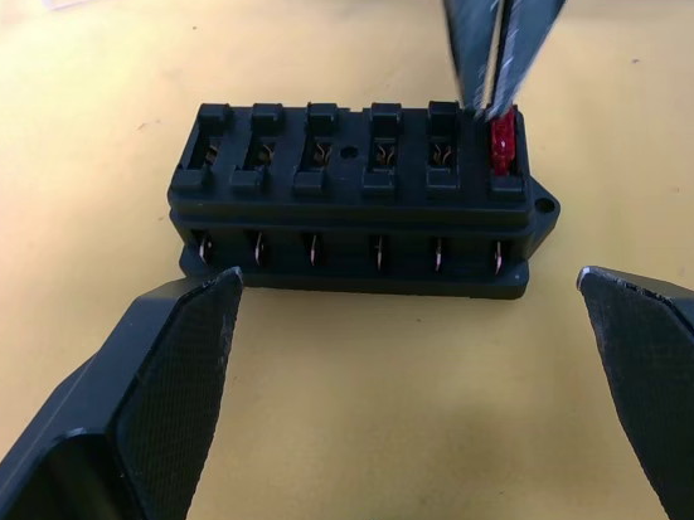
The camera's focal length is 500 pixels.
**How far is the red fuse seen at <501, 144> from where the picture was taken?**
I'd say 0.115 metres.

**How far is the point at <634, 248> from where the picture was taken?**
I'd say 0.132 metres.

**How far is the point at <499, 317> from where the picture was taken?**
I'd say 0.128 metres.

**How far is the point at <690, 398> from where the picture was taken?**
I'd say 0.066 metres.

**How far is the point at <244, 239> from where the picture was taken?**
I'd say 0.130 metres.

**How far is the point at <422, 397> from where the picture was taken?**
I'd say 0.119 metres.

